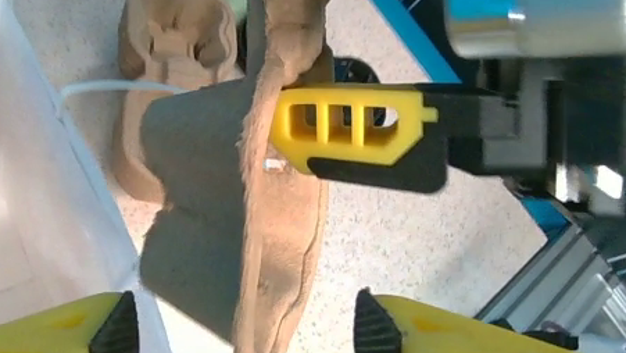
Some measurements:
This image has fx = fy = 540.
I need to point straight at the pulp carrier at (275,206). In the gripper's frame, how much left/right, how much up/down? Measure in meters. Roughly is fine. right by 0.01, down by 0.04
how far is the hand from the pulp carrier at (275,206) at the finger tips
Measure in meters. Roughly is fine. 0.10
